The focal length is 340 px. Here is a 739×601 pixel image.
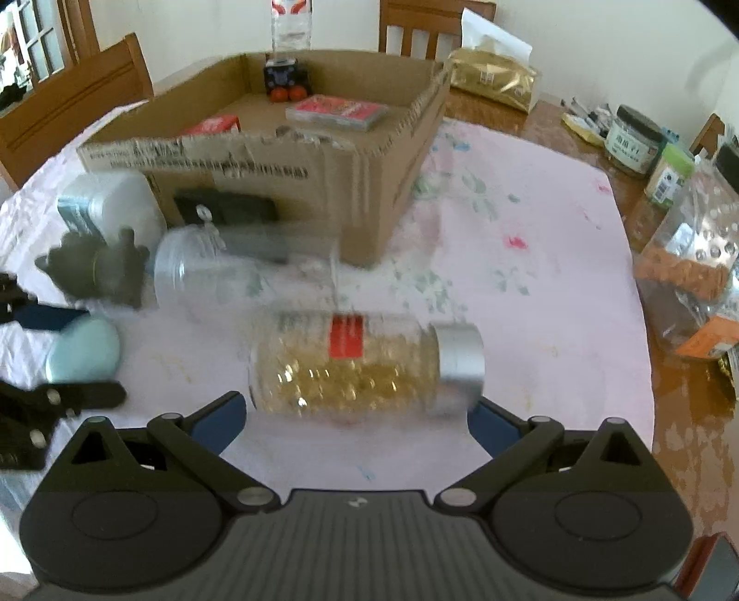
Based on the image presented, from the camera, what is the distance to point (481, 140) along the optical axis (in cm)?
30.2

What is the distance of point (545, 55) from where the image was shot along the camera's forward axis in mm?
781

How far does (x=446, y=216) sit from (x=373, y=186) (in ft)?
0.326

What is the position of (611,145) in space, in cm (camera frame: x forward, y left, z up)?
(30.5, -32.2, 21.7)

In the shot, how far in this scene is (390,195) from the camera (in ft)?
0.561

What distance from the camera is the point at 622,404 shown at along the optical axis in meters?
0.152

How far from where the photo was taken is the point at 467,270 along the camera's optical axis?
0.203 metres

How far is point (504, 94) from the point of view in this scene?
1.195 feet

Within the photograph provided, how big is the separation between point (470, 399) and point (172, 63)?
1.891m

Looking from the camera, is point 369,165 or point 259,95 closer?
point 369,165

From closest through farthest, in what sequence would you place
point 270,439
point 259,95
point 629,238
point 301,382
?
point 301,382 < point 270,439 < point 629,238 < point 259,95

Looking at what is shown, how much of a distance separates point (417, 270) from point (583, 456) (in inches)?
6.04

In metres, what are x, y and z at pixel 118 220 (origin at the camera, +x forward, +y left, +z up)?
(0.172, 0.150, 0.061)

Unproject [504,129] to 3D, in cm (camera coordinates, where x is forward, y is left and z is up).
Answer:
(33.0, -17.0, 21.8)

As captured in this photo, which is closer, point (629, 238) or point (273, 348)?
point (273, 348)

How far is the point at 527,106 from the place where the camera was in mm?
359

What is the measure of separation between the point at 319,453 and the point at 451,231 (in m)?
0.163

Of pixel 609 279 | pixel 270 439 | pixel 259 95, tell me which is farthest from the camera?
pixel 259 95

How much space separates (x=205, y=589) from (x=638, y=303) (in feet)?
0.935

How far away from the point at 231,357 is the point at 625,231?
0.333 m

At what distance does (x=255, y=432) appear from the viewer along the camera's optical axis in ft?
0.487

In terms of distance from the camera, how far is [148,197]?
0.190 m
